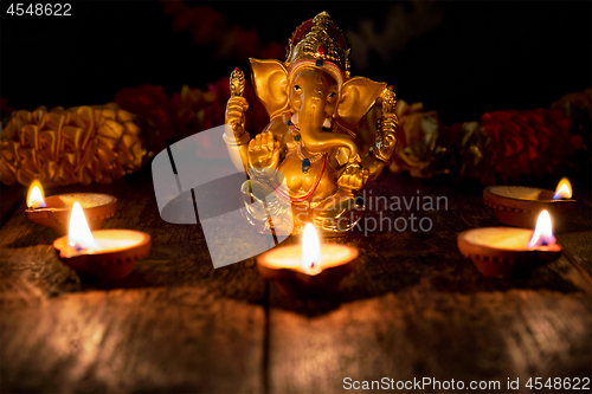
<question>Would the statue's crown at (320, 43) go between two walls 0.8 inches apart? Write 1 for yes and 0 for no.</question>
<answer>0</answer>
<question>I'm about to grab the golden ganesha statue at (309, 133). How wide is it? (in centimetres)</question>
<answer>12.3 centimetres</answer>
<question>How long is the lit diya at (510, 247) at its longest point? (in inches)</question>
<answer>2.4 inches</answer>
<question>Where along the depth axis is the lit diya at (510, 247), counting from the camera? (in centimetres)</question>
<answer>52.5 centimetres</answer>
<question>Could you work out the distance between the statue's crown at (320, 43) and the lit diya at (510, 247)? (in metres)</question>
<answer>0.193 metres</answer>
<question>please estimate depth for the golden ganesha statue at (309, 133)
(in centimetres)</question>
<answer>57.8 centimetres</answer>
